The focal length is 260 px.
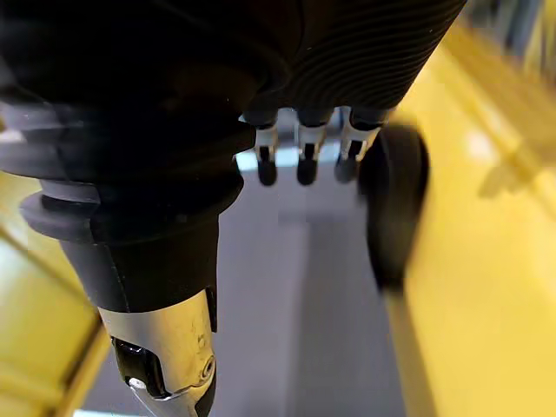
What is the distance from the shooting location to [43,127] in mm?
48

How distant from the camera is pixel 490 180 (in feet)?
0.71

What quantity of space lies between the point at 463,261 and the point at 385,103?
143mm

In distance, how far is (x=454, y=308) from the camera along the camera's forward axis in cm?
19.5

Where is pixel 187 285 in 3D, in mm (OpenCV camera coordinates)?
(-22, 18, 69)

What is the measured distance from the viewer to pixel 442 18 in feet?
0.22

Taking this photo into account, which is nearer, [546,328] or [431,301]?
[546,328]

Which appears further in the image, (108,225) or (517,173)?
(517,173)

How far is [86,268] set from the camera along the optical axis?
0.06 meters

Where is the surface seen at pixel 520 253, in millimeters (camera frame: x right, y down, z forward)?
(183, 25, 188)

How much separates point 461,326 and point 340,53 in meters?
0.21

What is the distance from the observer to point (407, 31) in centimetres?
6.9

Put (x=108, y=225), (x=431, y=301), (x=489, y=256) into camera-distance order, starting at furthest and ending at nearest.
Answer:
(x=431, y=301) > (x=489, y=256) > (x=108, y=225)

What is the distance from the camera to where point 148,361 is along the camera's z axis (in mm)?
75

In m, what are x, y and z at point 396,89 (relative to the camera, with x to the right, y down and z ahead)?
(0.044, -0.046, 0.092)

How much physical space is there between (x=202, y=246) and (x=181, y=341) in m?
0.03

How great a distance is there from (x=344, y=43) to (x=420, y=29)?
20 millimetres

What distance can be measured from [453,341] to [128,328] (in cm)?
23.1

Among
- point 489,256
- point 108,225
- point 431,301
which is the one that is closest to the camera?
point 108,225

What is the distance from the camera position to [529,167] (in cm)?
18.0

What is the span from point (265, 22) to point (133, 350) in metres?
0.09

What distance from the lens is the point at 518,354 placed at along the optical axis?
141mm

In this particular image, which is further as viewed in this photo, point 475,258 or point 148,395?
point 475,258
